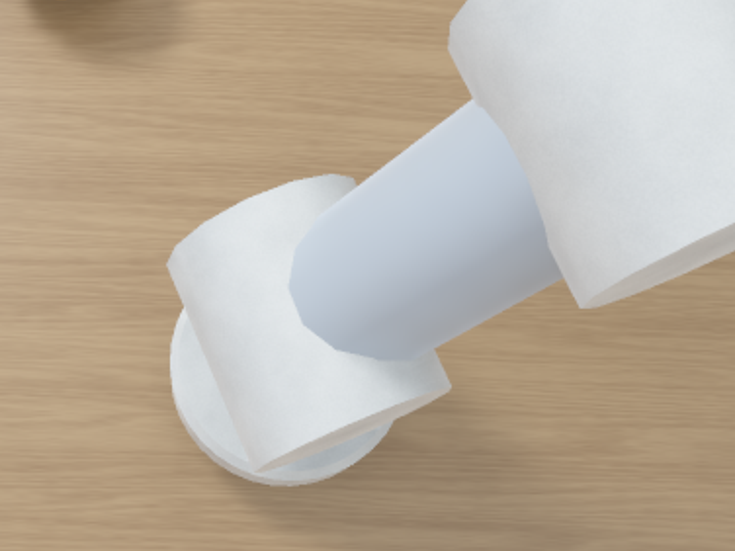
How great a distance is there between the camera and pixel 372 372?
38.0 centimetres

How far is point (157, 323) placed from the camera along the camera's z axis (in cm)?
51.3

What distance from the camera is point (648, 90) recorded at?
28.6 cm

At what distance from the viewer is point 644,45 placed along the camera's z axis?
28.7 cm

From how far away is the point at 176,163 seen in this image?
54.1 cm

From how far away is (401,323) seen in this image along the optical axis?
365mm

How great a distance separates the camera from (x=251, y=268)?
1.273ft

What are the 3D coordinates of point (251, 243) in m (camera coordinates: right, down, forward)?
(-0.045, -0.012, 0.389)

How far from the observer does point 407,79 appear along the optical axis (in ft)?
1.897

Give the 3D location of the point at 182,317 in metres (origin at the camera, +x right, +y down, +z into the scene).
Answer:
(-0.089, 0.020, 0.484)

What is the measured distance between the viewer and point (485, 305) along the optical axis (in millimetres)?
356
